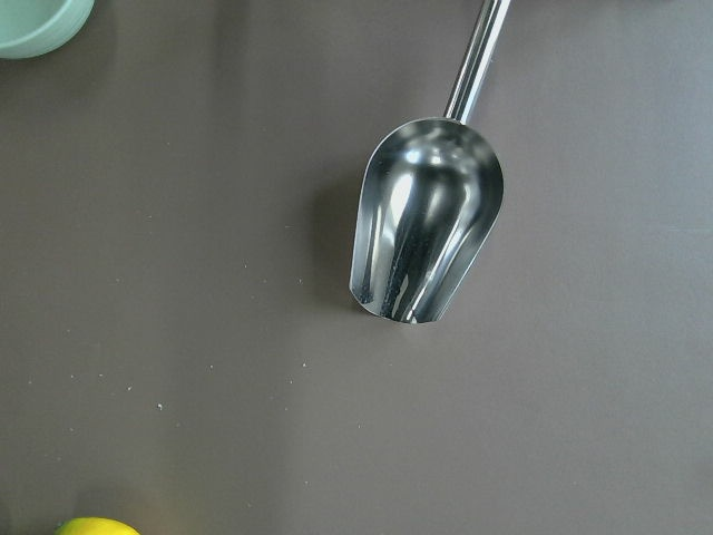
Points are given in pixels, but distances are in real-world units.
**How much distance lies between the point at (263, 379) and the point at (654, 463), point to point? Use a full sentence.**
The distance of the point at (263, 379) from the point at (654, 463) is about 11.6 inches.

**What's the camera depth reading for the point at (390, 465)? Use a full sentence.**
From the viewpoint of this photo, the point at (390, 465) is 15.0 inches away.

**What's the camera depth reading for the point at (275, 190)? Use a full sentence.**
Measured from the camera, the point at (275, 190) is 15.5 inches away.

